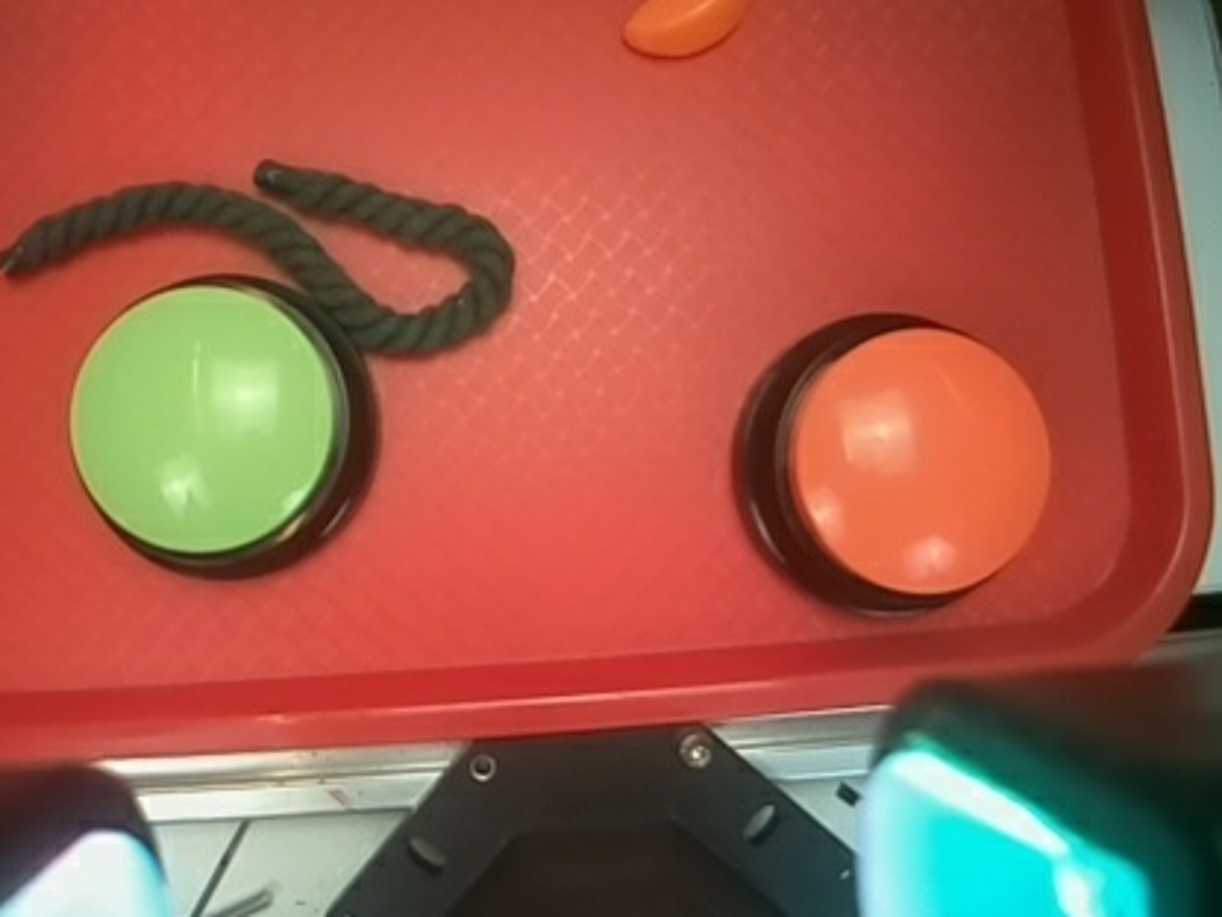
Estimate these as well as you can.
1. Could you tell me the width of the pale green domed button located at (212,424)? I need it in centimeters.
7.3 cm.
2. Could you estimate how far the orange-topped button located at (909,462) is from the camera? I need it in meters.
0.254 m.
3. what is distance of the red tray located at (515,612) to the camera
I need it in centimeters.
28.5 cm.
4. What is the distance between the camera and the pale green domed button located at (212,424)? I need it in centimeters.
24.9 cm.
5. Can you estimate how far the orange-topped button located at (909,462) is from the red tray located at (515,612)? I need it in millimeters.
117 mm.
